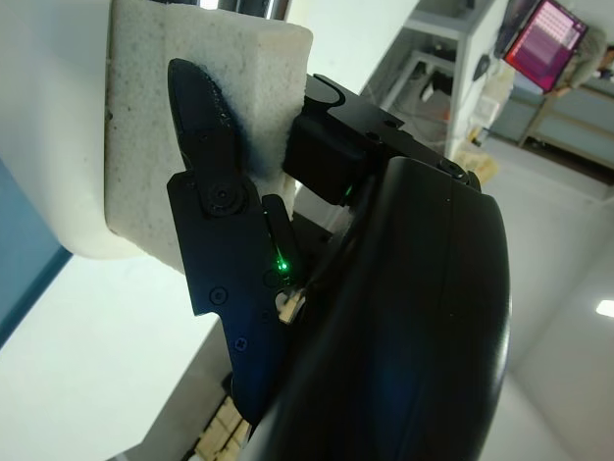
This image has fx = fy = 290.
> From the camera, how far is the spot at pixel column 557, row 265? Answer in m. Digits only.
3.8
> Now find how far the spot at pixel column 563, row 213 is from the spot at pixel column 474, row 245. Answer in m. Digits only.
5.0
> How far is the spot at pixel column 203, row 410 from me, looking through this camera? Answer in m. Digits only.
2.9
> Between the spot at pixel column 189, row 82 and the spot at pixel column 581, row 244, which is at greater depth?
spot at pixel column 581, row 244
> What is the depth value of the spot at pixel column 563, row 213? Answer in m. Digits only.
3.9
